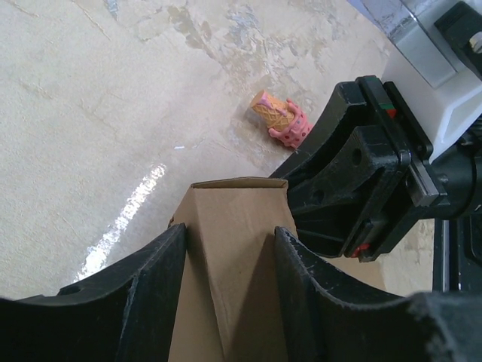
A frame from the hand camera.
Q1. From the camera's point of view, does the toy ice-cream cone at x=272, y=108 need to move closer or farther to get to the cardboard at x=228, y=317?
A1. closer

Q2. Would a straight-line move of 0.4m from the gripper's fingertips be enough to reach the small pink ice-cream toy?
A2. Yes.

Q3. What direction should the gripper shift laterally to get closer to the toy ice-cream cone?
A3. right

Q4. Which direction on screen, down or up, brings the toy ice-cream cone to the cardboard at x=228, y=317?
A4. down

